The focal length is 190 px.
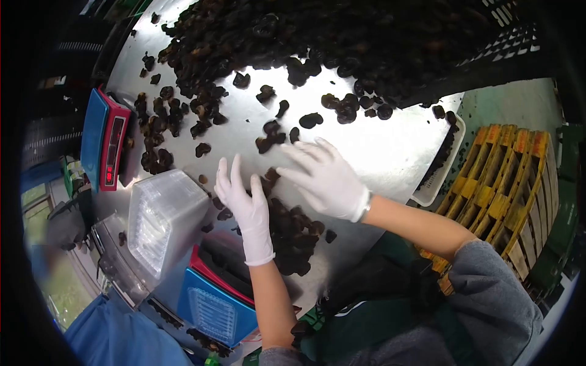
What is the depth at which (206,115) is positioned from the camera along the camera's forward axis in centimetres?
33.7

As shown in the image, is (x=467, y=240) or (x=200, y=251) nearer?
(x=467, y=240)

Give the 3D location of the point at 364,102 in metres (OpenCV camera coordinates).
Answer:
(0.115, -0.164, 0.331)

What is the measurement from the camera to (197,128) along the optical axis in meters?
0.346

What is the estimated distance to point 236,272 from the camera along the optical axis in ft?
1.345

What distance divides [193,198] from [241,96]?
0.234 meters

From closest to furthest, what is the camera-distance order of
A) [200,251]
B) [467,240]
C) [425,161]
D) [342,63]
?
[467,240]
[342,63]
[425,161]
[200,251]

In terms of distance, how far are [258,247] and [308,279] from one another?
0.683 ft

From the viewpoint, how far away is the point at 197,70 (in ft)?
0.981

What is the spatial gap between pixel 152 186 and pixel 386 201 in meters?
0.419

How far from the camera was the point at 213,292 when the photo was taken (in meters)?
0.339

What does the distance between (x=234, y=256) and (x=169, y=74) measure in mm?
518

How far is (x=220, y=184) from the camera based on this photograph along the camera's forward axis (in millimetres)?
317

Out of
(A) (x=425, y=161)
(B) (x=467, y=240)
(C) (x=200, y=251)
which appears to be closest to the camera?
(B) (x=467, y=240)

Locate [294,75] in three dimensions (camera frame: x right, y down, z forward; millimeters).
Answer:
(-22, -208, 308)

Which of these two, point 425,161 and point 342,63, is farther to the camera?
point 425,161

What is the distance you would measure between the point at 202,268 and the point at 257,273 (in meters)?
0.176

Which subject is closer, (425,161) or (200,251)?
(425,161)

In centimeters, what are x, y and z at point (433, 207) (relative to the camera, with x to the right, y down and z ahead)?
(101.8, 17.0, 124.3)

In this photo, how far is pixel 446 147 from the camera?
0.839 metres

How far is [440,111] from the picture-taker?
315mm

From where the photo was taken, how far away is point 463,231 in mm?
236

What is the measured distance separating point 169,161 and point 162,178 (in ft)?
0.358
